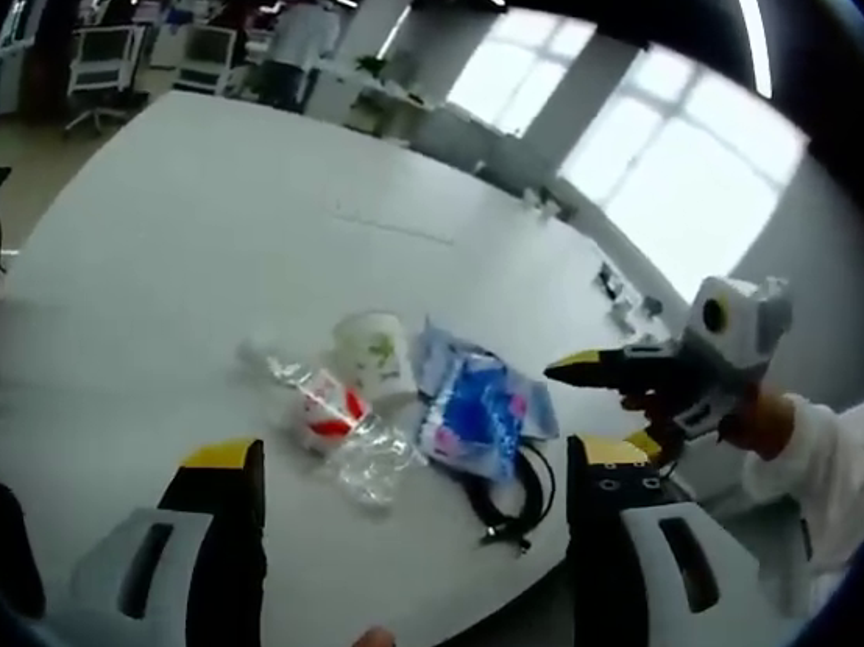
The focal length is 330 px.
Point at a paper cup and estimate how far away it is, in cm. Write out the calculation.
Position in the image: (370, 339)
Endpoints: (342, 369), (408, 357)
Apparent size = √((408 - 342)² + (369 - 357)²) = 67 px
Actual size ≈ 6.0 cm
Distance from the camera = focal length × actual size / apparent size = 330 × 6.0 / 67 = 29.6 cm
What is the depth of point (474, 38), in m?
3.525
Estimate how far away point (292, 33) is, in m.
1.773
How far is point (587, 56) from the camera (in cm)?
229.3
